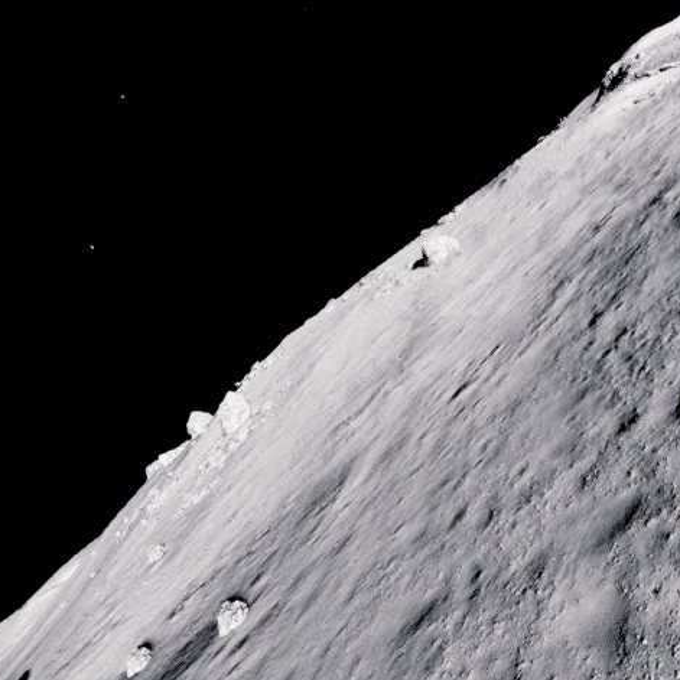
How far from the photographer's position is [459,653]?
710 cm

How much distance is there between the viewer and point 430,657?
7.52 m

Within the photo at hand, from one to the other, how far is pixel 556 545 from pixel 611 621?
173cm

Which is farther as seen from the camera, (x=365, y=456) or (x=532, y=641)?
(x=365, y=456)

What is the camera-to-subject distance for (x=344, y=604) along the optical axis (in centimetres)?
1116

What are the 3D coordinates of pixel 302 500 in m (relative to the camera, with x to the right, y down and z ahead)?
(-1.61, 7.18, 21.24)

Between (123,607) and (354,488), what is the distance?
20.9 m

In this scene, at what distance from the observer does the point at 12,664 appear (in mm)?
54242

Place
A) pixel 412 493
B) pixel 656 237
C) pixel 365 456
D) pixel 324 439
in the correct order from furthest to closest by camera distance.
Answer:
pixel 324 439 > pixel 365 456 > pixel 656 237 > pixel 412 493

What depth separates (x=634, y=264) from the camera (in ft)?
45.9

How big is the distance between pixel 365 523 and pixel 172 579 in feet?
57.7

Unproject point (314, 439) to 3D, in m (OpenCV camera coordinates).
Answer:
(-1.44, 5.87, 27.83)

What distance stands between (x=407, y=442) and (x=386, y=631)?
8.29 meters

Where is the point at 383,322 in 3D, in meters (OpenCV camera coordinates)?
(3.64, -1.46, 37.50)

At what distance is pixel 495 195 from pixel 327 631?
153 ft

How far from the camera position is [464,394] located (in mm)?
16402

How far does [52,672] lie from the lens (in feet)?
98.1

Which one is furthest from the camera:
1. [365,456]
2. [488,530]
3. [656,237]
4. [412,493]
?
[365,456]

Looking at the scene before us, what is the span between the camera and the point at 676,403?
25.1ft

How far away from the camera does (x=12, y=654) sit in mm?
61646

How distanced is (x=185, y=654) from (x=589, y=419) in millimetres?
15927

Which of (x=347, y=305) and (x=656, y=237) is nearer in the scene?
(x=656, y=237)

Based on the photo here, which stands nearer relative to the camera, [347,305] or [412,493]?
[412,493]
